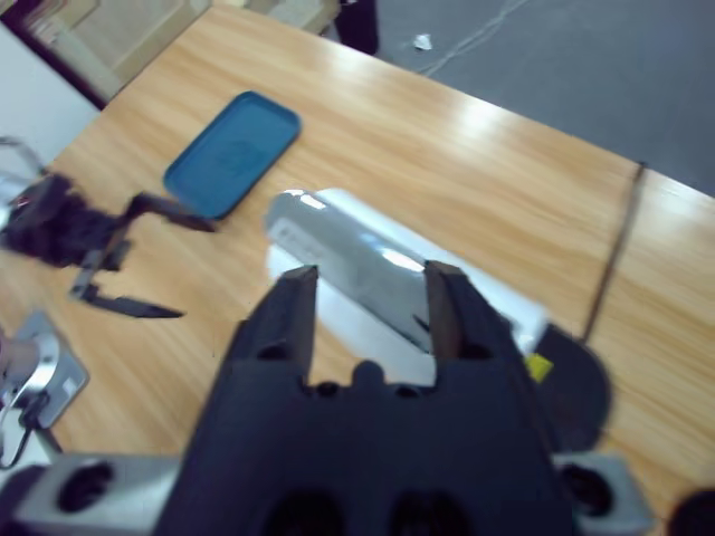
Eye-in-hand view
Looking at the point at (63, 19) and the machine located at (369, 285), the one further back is the point at (63, 19).
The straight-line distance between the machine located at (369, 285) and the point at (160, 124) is 26.2 in.
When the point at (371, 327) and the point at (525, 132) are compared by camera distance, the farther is the point at (525, 132).
